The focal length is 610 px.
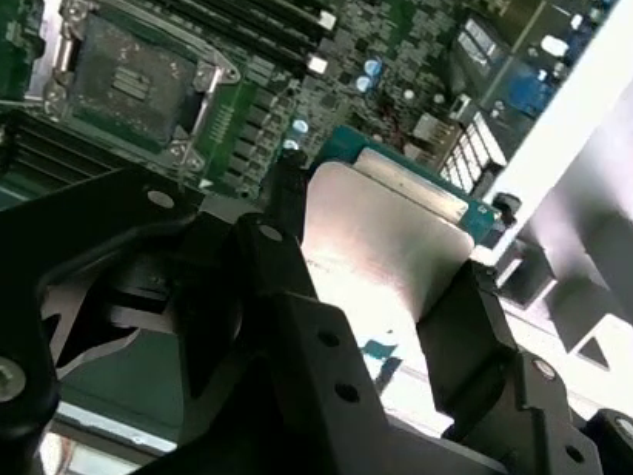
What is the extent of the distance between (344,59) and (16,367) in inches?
11.18

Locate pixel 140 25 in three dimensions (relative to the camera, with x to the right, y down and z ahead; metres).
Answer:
(-0.090, -0.108, 0.323)

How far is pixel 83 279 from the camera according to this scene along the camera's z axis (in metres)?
0.088

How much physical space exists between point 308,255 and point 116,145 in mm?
243

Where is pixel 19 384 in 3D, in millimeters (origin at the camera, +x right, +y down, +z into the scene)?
(-31, 15, 63)

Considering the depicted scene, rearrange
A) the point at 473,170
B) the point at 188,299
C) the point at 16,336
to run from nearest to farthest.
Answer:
1. the point at 16,336
2. the point at 188,299
3. the point at 473,170

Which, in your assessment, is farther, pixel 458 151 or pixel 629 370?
pixel 629 370

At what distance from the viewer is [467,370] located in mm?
130

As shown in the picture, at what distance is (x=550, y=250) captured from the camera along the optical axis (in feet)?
1.262

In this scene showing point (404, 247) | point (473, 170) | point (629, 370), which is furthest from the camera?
point (629, 370)

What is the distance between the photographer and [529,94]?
0.681 ft

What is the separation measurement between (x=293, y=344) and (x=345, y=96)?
10.60 inches

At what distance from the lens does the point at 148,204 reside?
0.103m

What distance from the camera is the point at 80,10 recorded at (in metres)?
0.319

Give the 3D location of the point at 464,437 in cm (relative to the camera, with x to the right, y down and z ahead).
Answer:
(2.9, 3.8, 11.5)

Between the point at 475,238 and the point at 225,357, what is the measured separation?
0.074 metres

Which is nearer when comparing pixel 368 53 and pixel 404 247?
pixel 404 247

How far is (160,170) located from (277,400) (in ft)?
0.990

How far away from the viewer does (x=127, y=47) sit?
32.8cm

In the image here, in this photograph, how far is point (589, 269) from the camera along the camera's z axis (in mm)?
387

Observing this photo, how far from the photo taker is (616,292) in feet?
1.100

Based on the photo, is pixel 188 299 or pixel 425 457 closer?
pixel 425 457
